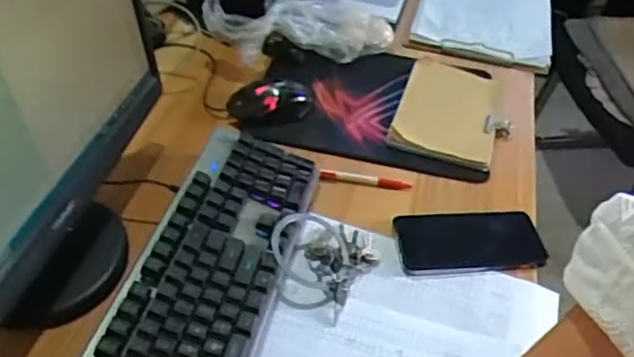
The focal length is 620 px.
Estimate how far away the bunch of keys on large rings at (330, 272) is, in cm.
63.7
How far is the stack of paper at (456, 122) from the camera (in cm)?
83.2
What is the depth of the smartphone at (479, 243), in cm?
67.7
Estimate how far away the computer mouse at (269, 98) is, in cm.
81.1
